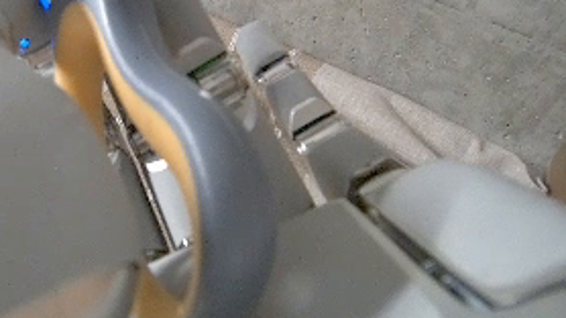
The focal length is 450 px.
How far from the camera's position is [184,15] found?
0.107 m

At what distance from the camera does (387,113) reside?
815 mm

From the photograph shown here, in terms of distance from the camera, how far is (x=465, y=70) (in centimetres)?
80.6

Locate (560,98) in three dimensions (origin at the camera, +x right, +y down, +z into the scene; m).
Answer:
(0.373, -0.084, 0.780)

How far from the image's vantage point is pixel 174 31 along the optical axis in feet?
0.345

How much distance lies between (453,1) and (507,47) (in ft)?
0.319

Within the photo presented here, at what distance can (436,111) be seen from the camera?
2.807ft

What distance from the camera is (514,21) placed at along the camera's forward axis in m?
0.746

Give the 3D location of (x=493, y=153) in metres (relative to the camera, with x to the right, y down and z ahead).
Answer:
(0.300, -0.012, 0.812)

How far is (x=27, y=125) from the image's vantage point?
0.053 meters

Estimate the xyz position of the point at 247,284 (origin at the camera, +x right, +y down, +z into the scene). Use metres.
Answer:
(-0.006, 0.016, 0.068)

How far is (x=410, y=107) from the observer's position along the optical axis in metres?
0.842

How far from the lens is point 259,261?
0.069 metres
